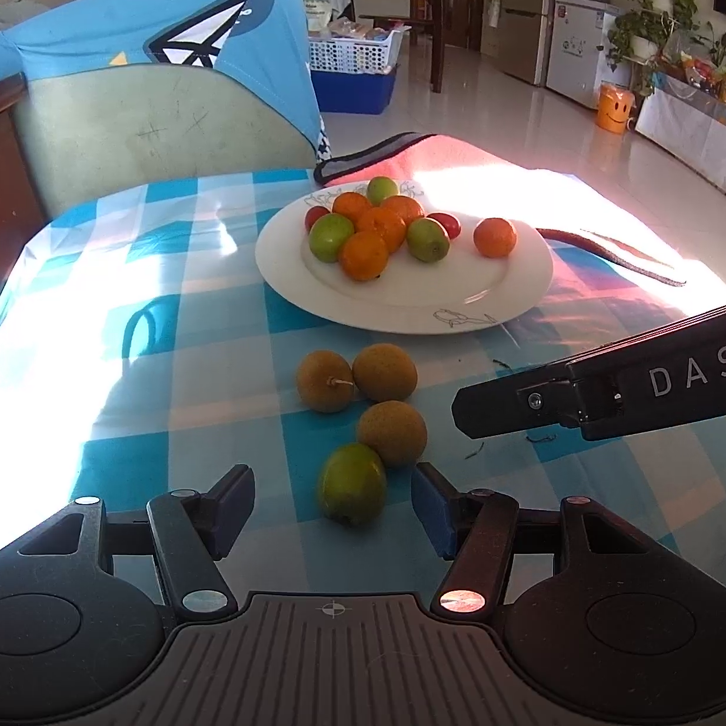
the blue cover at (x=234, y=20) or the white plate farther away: the blue cover
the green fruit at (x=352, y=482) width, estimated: 27 mm
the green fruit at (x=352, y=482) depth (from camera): 161 mm
